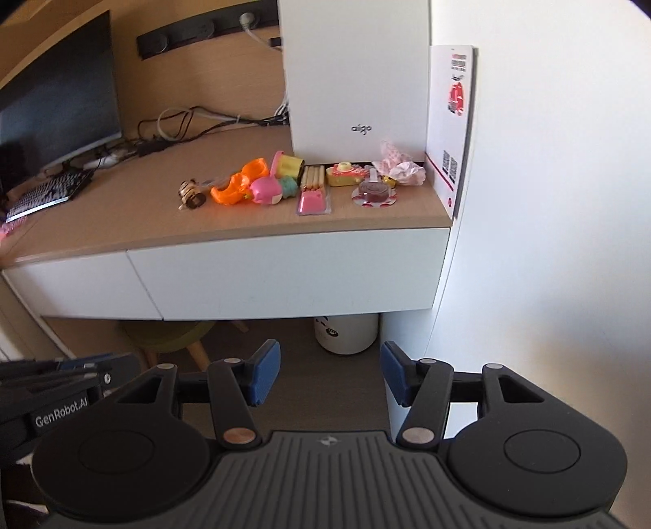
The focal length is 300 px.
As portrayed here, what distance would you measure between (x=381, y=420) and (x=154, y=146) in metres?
1.053

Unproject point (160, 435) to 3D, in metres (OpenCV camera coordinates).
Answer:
(-0.036, 0.033, 0.051)

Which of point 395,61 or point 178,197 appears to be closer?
point 395,61

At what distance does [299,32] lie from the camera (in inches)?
12.30

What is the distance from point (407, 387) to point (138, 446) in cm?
8.0

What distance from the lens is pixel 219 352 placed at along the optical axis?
1073mm

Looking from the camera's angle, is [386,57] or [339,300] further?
[339,300]

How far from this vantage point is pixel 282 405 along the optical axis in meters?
0.942

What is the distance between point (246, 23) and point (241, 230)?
636mm

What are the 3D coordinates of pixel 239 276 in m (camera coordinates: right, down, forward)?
(-0.136, -0.002, 0.433)

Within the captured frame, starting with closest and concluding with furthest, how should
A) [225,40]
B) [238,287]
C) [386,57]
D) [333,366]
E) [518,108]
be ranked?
[518,108] < [386,57] < [238,287] < [225,40] < [333,366]

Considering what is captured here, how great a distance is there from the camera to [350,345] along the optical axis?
901 millimetres

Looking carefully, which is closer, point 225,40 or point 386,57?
point 386,57

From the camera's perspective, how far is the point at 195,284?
444mm

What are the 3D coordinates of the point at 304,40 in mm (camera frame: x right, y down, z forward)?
(-41, -308, 320)

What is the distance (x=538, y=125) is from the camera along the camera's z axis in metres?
0.148

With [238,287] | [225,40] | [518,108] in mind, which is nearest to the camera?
[518,108]

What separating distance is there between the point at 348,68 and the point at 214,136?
0.558m

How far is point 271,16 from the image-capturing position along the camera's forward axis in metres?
0.584

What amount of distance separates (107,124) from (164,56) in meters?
0.252

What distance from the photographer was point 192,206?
0.431 meters

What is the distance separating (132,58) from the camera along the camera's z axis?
24.02 inches

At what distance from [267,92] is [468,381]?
2.851ft
